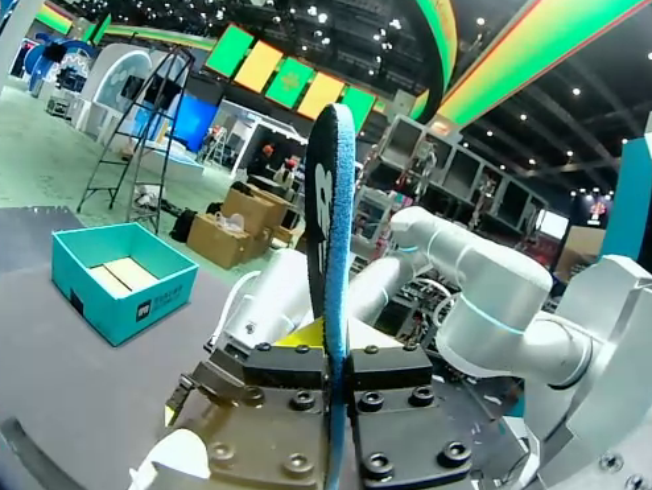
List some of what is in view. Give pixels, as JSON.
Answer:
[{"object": "insole", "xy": [331, 192]}]

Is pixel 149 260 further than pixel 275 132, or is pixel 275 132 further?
pixel 275 132

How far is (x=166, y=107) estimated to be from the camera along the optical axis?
215.0cm

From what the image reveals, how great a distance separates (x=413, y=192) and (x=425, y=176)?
0.588 feet

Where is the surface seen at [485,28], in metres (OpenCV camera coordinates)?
(2.749, -3.765, 3.195)

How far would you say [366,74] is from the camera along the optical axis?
6254mm

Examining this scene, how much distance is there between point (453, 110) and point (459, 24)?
205.2 cm

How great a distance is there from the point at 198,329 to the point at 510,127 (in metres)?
7.188

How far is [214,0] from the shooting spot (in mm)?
4667

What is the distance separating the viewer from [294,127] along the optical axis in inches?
255.59

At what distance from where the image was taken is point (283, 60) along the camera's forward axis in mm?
6075

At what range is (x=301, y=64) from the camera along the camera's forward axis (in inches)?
239.78

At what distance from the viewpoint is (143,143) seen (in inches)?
89.01

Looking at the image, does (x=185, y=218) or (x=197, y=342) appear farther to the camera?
(x=185, y=218)

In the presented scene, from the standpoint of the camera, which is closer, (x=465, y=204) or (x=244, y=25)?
(x=465, y=204)

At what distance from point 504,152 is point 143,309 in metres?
7.745

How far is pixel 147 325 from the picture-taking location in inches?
23.96

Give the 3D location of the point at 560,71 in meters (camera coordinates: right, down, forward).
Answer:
(4.047, -2.914, 2.827)
